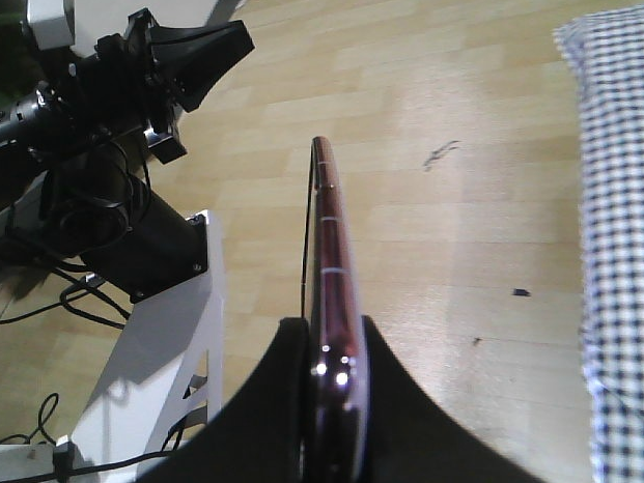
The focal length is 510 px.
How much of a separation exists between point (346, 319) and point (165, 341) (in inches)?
18.78

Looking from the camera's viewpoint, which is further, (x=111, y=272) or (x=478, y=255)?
(x=478, y=255)

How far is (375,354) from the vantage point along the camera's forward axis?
10.0 cm

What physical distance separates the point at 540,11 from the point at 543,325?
1103 mm

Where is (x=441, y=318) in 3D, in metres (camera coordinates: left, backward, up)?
(-0.290, -1.251, -0.187)

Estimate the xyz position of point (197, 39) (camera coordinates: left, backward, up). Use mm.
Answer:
(92, -378, 149)

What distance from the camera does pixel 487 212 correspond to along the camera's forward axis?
4.436ft

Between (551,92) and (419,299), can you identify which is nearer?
(419,299)

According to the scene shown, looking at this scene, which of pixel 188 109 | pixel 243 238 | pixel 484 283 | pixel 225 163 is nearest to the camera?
pixel 188 109

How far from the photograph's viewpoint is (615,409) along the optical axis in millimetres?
553

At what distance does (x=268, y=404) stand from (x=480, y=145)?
1505 mm

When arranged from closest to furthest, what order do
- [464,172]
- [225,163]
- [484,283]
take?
[484,283]
[464,172]
[225,163]

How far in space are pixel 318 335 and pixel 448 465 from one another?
0.129 ft

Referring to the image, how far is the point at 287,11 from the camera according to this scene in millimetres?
2276

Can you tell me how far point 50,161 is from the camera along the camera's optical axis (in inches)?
15.19

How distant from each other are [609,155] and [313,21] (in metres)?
1.723

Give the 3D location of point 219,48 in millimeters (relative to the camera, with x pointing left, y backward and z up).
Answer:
(77, -383, 145)

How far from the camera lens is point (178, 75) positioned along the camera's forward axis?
0.375m

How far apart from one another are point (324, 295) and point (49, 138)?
345 millimetres

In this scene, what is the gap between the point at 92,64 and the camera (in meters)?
0.360

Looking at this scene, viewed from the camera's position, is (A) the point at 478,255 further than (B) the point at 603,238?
Yes

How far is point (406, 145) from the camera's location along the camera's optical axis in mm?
1587

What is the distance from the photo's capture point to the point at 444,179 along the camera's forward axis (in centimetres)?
146.4
